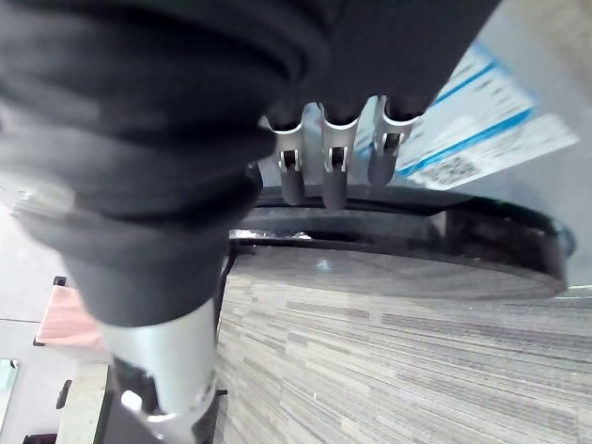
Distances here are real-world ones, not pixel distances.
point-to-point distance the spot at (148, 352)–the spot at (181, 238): 1.4 in
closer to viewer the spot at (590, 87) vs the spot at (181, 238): The spot at (181, 238)
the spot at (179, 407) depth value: 3.3 in
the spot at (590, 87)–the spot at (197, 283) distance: 6.2 in
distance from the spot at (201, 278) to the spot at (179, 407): 1.8 in
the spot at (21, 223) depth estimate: 2.1 in
